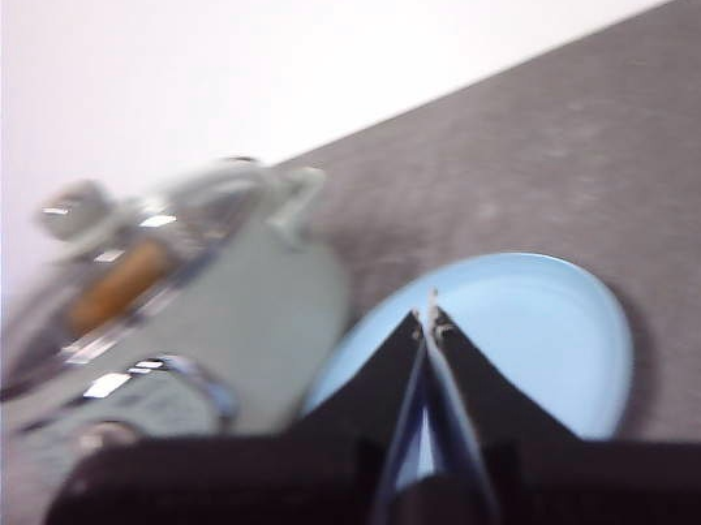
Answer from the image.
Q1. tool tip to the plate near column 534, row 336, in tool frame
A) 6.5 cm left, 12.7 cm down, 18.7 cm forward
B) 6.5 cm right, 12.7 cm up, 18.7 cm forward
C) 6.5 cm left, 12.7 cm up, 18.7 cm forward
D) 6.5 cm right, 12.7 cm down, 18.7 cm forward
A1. D)

